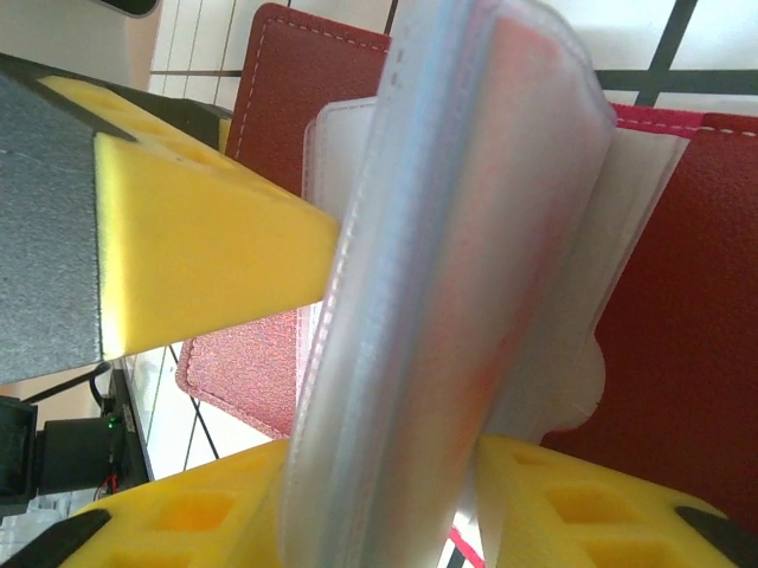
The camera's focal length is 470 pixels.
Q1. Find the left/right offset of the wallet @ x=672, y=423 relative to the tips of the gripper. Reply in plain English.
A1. The left/right gap between the gripper fingers and the wallet @ x=672, y=423 measures 0.048 m right.

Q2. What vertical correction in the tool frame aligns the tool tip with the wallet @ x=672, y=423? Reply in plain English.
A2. Seen from the wrist camera, the wallet @ x=672, y=423 sits off the gripper axis vertically, at 0.016 m up.

